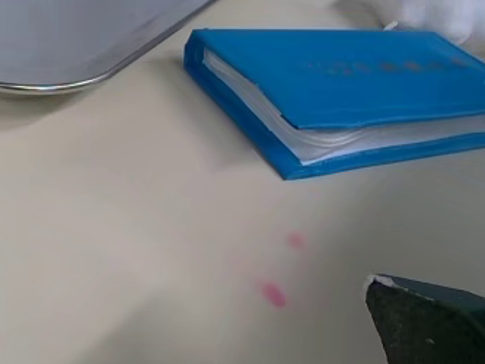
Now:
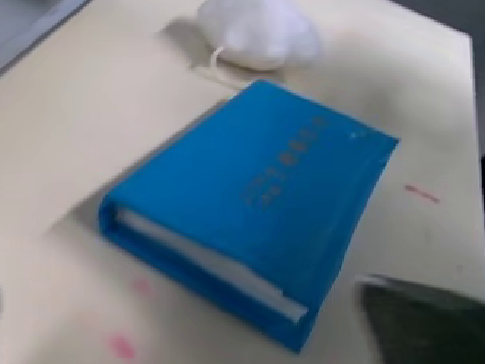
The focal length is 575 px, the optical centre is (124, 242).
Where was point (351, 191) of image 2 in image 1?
moved
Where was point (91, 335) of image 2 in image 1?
[244, 277]
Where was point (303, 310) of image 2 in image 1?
moved
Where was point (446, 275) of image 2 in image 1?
out of view
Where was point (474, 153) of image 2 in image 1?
out of view
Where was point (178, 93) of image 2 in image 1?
hidden
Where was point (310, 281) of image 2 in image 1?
moved
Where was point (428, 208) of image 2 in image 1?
out of view
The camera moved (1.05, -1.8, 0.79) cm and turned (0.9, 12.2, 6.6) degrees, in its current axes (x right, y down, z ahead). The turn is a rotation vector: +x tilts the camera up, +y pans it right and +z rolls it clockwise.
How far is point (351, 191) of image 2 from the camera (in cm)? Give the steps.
Same point in image 1: it moved, so can't triangulate
Depth ≈ 25.2 cm
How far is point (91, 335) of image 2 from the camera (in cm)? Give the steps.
Same point in image 1: (244, 277)
Lens distortion: small
With the camera's turn undone = (244, 277) rotated by (-0.9, -12.2, -6.6) degrees = (124, 278)
Shift in y = 278 − 335 = -57 px
Pixels from centre = 278 − 242 = 36 px
Depth = (focal length × move down − pixels from centre × move ahead) / shift = (575 × (-1.8) − 36 × 0.79) / (-57) = (-1035 − 28.44) / (-57) = -1063.44 / (-57) = 18.7 cm
